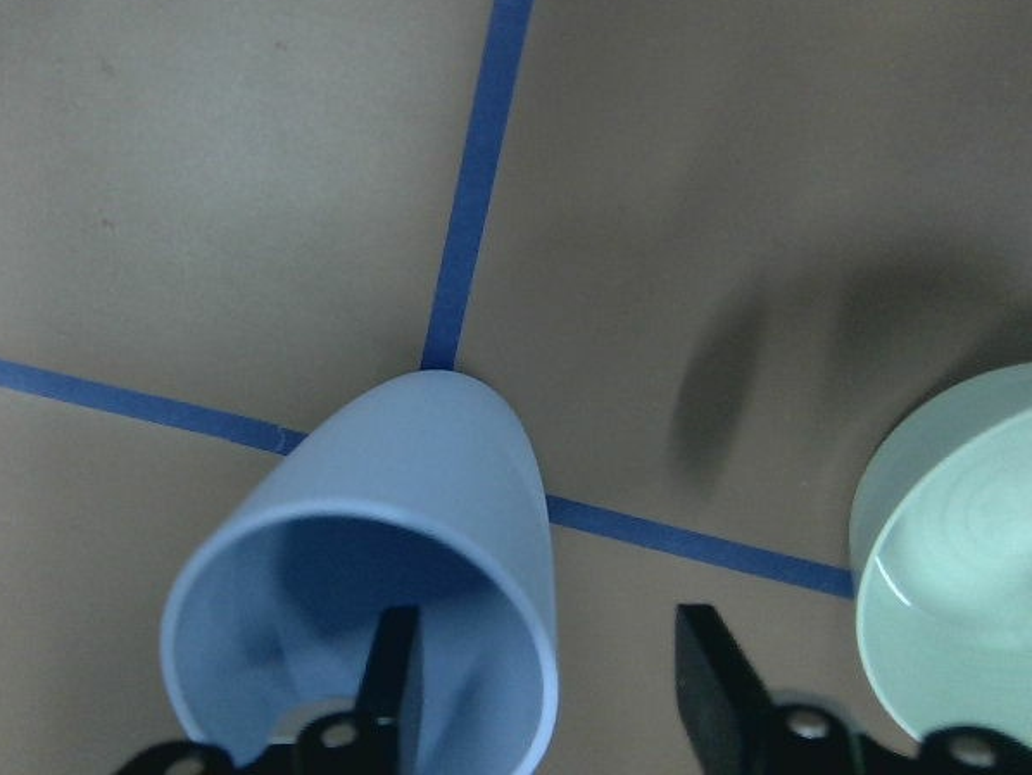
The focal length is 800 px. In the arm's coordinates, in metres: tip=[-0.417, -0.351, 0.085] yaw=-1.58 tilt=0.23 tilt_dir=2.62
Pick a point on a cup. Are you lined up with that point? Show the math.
Cup: pixel (408, 503)
Spot straight below the gripper: (546, 651)
Offset right in the image ≈ -0.025 m
Offset up in the image ≈ 0.034 m
Image right, in the arm's axes = (cos(yaw), sin(yaw)) = (cos(-1.58), sin(-1.58)) = (-0.009, -1.000)
Image up, in the arm's axes = (-sin(yaw), cos(yaw)) = (1.000, -0.009)
Move = offset right · image right + offset up · image up = -0.025 · (-0.009, -1.000) + 0.034 · (1.000, -0.009) = (0.034, 0.025) m
Goal = tip + move = (-0.417, -0.351) + (0.034, 0.025) = (-0.383, -0.326) m
Distance to move = √(0.034² + 0.025²) = 0.042 m
Lined up (within 0.02 m)? 0.042 ≥ 0.02, so no
